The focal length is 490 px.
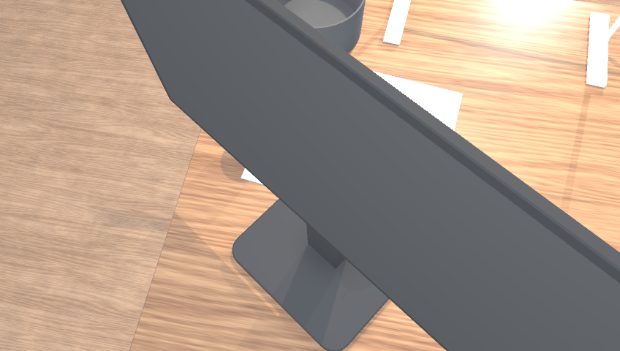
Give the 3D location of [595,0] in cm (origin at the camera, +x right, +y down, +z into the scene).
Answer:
(105.4, -64.6, 180.0)

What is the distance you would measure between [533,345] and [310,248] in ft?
1.31

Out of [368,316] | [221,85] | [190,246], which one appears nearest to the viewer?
[221,85]

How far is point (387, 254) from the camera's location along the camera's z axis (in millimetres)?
444

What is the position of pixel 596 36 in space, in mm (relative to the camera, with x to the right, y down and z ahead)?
(511, -248, 868)

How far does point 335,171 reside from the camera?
39.3 centimetres

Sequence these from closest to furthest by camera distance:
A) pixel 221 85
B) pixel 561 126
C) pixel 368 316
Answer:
pixel 221 85
pixel 368 316
pixel 561 126

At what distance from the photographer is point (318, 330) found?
66.4 cm

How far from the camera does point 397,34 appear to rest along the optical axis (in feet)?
2.88

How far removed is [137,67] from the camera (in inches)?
67.30

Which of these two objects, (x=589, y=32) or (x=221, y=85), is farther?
(x=589, y=32)

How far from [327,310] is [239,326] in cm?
12.5

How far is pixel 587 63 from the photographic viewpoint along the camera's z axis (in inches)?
33.70

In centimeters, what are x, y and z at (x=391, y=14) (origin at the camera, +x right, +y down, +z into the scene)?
(15.0, -29.7, 89.9)

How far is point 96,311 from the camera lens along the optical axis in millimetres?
1357

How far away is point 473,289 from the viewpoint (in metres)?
0.35

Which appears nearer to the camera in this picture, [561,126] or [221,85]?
[221,85]

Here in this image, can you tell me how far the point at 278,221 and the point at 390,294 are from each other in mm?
248

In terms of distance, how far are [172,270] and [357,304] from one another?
275 millimetres

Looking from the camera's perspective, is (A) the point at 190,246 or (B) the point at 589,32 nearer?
(A) the point at 190,246

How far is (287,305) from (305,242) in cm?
9.4

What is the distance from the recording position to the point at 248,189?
0.77 m

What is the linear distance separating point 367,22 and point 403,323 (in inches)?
21.34
